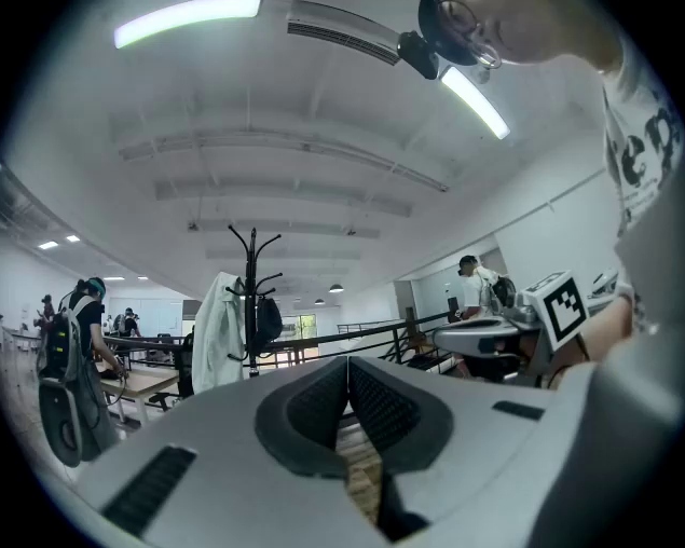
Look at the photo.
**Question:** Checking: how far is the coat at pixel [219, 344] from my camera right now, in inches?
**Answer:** Approx. 27.2in.

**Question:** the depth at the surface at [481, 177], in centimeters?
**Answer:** Approx. 217.2cm.

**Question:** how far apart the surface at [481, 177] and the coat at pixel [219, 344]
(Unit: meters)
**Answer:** Approx. 4.120m.

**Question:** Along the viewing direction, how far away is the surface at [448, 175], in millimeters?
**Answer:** Approx. 2551mm.

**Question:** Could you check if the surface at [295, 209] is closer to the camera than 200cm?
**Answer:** Nope.

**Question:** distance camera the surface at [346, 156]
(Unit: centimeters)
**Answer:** Approx. 213.7cm.

